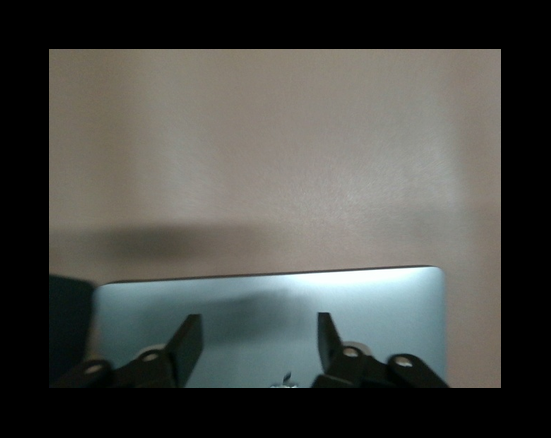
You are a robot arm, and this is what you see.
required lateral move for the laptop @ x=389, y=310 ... right
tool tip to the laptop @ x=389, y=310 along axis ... 8.0 centimetres
